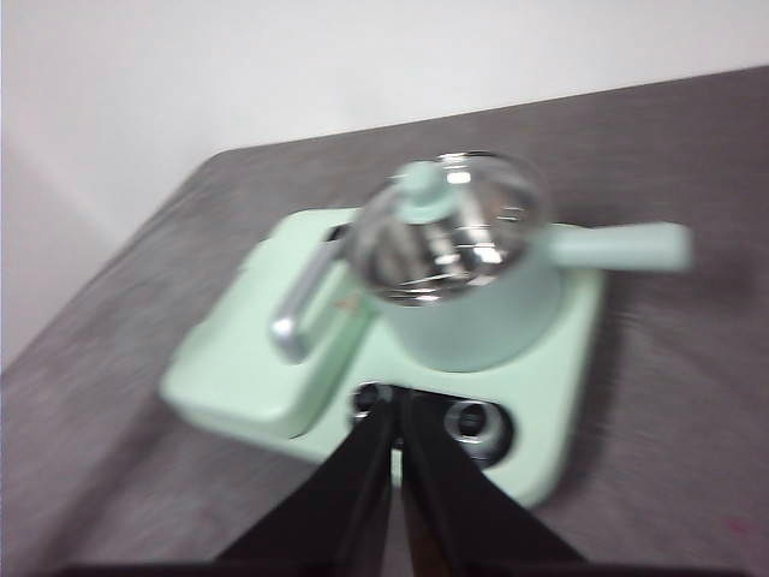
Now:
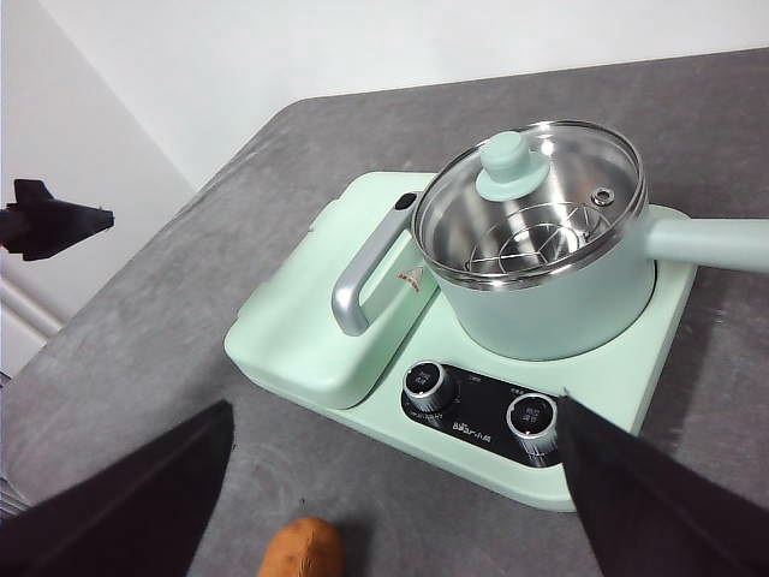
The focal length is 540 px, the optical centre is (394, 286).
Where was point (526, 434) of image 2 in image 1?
[468, 439]
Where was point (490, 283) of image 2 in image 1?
[421, 298]
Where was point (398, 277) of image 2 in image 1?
[333, 305]
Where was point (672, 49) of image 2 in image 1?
[565, 89]
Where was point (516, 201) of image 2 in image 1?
[437, 225]
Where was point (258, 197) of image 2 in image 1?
[188, 245]
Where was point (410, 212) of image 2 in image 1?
[340, 241]
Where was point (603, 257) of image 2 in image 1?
[519, 268]
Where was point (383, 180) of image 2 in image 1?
[312, 218]
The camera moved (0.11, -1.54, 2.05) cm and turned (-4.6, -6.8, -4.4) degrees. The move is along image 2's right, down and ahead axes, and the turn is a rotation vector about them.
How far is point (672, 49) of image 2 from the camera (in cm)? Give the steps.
Match in image 1: (565, 89)
Lens distortion: small
Corrected for the turn = (565, 89) rotated by (4.6, 6.8, 4.4) degrees = (664, 45)
Parallax in x = 664 - 672 = -8 px, too small to triangulate
Estimated depth ≈ 66.3 cm
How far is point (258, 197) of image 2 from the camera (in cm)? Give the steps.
Match in image 1: (188, 245)
Lens distortion: small
Corrected for the turn = (188, 245) rotated by (4.6, 6.8, 4.4) degrees = (262, 190)
Parallax in y = 190 - 197 = -7 px, too small to triangulate
Estimated depth ≈ 87.7 cm
